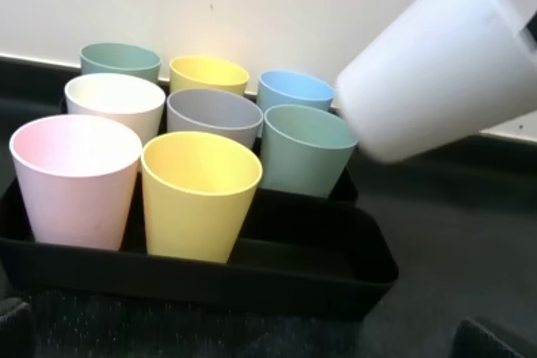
Pulling the pink cup at pixel <76, 151> toward the side edge of the photo it's closest to: right or left?
A. right
B. left
Answer: B
If a robot sorting these two by position mixed up its rule and ordered them left-to-right instead of right-to-left, which comes first, the yellow cup at pixel <200, 168> or the pink cup at pixel <76, 151>?
A. the yellow cup
B. the pink cup
Answer: B
After applying np.flipud to the image, which would appear lower, the pink cup at pixel <76, 151> or the white cup at pixel <453, 73>?
A. the pink cup
B. the white cup
Answer: B
If air were blown at the white cup at pixel <453, 73> from the outside inward toward the photo's middle, which way would the white cup at pixel <453, 73> be pushed, right or left?
A. left
B. right
Answer: A
